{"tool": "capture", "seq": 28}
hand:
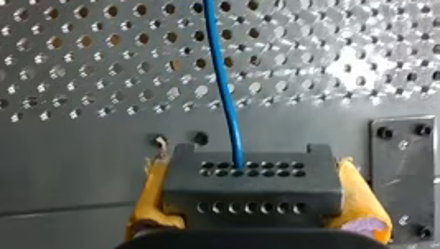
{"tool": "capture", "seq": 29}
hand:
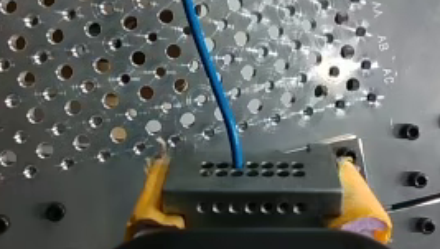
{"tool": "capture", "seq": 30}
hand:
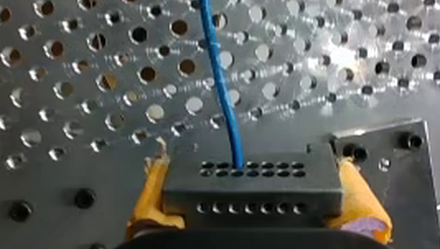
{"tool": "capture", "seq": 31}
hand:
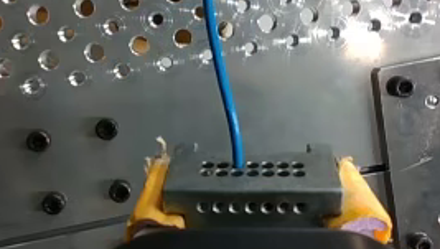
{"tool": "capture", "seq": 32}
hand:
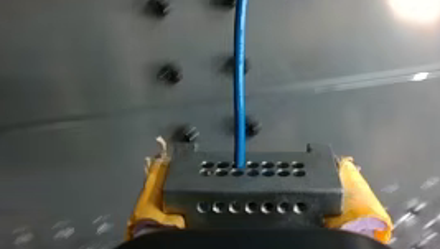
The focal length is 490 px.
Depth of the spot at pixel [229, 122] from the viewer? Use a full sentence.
The depth of the spot at pixel [229, 122] is 23.2 cm.
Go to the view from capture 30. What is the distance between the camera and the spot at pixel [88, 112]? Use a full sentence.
The spot at pixel [88, 112] has a depth from the camera of 24.7 cm.
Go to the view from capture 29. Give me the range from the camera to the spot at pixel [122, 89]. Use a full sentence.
Measured from the camera, the spot at pixel [122, 89] is 28.0 cm away.
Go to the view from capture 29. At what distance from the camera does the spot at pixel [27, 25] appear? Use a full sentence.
The distance from the camera to the spot at pixel [27, 25] is 27.2 cm.
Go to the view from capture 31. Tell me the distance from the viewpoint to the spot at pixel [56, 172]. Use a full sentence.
Looking through the camera, the spot at pixel [56, 172] is about 23.6 cm away.
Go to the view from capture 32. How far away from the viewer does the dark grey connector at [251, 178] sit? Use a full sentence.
Along the camera's viewing axis, the dark grey connector at [251, 178] is 11.5 cm out.
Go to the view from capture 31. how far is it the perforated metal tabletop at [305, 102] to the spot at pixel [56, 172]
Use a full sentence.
In the real scene, the perforated metal tabletop at [305, 102] and the spot at pixel [56, 172] are separated by 12.1 cm, point to point.
